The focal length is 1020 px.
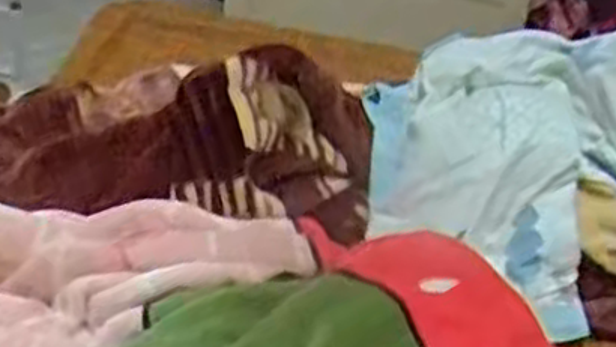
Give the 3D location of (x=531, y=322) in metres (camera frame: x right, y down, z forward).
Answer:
(0.244, 0.164, 1.125)

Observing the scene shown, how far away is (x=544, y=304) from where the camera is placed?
4.534 feet

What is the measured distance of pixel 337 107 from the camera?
153.7 cm

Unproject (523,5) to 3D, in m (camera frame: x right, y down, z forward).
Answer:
(0.485, -0.378, 2.374)

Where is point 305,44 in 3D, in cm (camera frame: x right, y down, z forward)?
(-0.6, -25.6, 205.3)

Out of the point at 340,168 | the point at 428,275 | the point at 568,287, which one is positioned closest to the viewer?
the point at 428,275

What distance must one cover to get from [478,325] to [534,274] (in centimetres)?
27.5

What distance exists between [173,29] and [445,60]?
2.546 ft

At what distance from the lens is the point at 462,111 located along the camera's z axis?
1.435 m

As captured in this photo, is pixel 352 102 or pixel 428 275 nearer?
pixel 428 275

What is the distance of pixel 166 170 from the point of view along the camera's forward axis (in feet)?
4.482

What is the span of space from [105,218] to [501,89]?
58.0 centimetres

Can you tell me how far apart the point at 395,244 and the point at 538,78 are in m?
0.393

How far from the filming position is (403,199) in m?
1.419

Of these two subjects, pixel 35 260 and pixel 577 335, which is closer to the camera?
pixel 35 260

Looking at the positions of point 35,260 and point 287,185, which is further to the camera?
point 287,185

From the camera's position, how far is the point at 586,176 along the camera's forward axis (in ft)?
4.707

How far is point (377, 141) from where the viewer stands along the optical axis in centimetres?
152.5

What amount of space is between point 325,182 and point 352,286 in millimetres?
472

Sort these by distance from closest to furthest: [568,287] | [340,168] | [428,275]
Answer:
1. [428,275]
2. [568,287]
3. [340,168]

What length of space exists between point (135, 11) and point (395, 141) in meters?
0.880

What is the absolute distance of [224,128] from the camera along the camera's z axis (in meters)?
1.437

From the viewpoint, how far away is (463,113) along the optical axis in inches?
56.40
